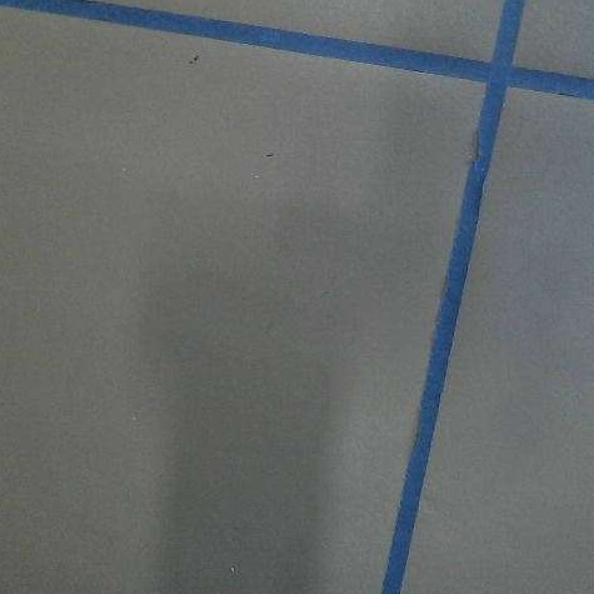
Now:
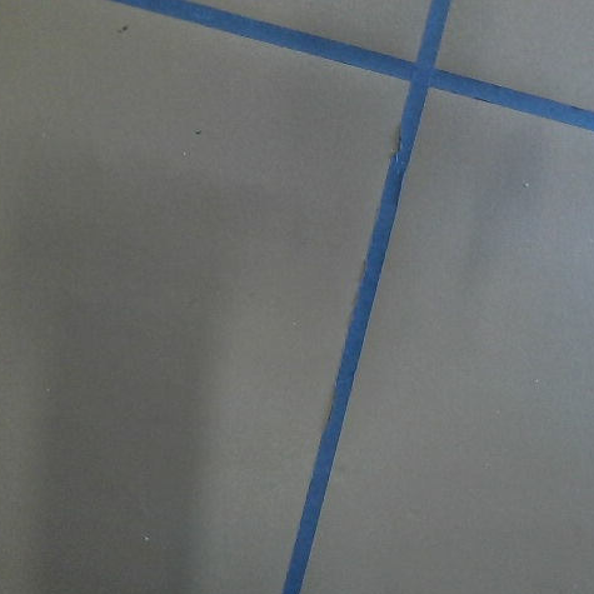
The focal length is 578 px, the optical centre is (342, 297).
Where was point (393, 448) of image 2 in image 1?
[487, 477]
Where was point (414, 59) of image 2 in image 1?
[490, 59]
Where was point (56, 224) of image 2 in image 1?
[138, 254]
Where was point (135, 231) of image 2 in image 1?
[212, 258]
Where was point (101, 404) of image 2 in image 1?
[185, 432]
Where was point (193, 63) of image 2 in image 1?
[262, 86]
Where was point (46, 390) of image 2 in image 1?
[133, 419]
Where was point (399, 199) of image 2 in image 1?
[481, 208]
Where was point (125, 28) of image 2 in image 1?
[196, 58]
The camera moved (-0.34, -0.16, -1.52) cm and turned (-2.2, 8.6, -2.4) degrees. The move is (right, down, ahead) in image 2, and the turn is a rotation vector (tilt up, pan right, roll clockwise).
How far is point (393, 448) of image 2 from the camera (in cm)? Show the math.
Match in image 1: (487, 477)
Lens distortion: small
Corrected for the turn = (487, 477) rotated by (2.2, -8.6, 2.4) degrees = (390, 453)
Disparity in y = 453 - 448 = 5 px, too small to triangulate
Estimated depth ≈ 34.0 cm
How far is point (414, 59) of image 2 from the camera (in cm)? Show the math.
Match in image 1: (490, 59)
Lens distortion: small
Corrected for the turn = (490, 59) rotated by (2.2, -8.6, 2.4) degrees = (412, 44)
Disparity in y = 44 - 59 = -15 px
Pixels from centre = 44 - 297 = -253 px
Depth = (focal length × move down - pixels from centre × move ahead) / disparity = (578 × (-0.16) - (-253) × (-1.52)) / (-15) = (-92.48 - 384.56) / (-15) = -477.04 / (-15) = 31.8 cm
